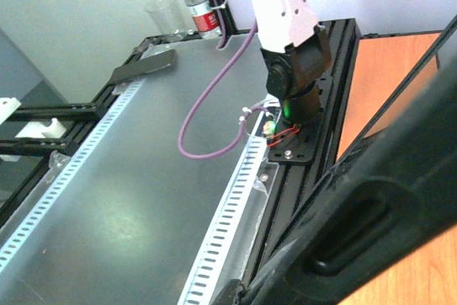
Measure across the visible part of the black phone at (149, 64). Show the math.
Actual size ≈ 17.6 cm
Opposite edges: (111, 77), (177, 56)
Size in the image = √((177 - 111)² + (77 - 56)²) = 69 px
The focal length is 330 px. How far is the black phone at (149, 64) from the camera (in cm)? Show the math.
Distance from the camera = focal length · actual size / size in the image = 330 · 17.6 / 69 = 84.2 cm
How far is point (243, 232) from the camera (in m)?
0.438
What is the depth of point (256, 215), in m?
0.449
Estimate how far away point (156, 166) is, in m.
0.570
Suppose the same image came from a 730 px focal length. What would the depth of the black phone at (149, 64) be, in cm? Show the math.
Distance from the camera = focal length · actual size / size in the image = 730 · 17.6 / 69 = 186.2 cm
